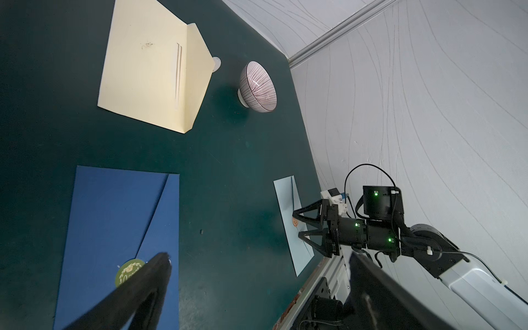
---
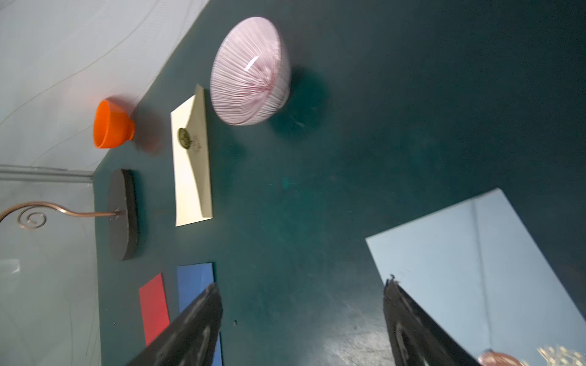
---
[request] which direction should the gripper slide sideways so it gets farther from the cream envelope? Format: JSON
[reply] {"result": "right"}
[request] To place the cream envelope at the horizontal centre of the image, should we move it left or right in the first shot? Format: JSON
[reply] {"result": "right"}
